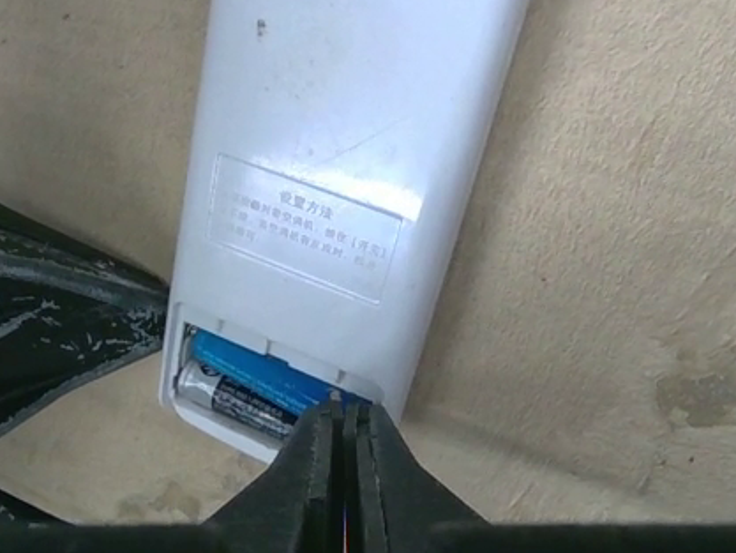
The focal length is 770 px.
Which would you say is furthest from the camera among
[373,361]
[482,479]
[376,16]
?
[482,479]

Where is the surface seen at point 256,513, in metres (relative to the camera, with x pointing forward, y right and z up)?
(0.088, -0.013, -0.027)

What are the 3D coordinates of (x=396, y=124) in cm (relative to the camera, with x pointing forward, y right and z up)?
(12.4, 0.5, 2.4)

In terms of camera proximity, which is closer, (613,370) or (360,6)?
(360,6)

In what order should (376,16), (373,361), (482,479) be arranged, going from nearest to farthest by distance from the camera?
(376,16) → (373,361) → (482,479)

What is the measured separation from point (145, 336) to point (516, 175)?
0.087m

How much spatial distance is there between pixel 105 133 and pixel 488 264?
0.303 feet

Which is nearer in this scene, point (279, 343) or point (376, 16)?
point (376, 16)

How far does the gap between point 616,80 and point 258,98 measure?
62 mm

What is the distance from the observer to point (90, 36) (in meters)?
0.169

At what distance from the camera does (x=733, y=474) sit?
0.147 meters

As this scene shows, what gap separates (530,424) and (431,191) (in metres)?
0.059

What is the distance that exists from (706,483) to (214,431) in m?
0.102

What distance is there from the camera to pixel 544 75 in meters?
0.137

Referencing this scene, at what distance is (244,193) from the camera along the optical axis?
0.467 feet

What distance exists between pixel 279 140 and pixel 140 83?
5.2cm

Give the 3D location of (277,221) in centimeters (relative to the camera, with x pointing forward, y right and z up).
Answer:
(14.1, -1.7, 1.0)

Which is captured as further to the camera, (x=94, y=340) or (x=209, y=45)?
(x=94, y=340)

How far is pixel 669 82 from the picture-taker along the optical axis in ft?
0.428

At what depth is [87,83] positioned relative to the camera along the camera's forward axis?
6.81 inches

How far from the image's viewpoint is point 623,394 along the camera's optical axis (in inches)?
5.90

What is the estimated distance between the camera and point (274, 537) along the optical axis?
0.080m

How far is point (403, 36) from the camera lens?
11.9 cm
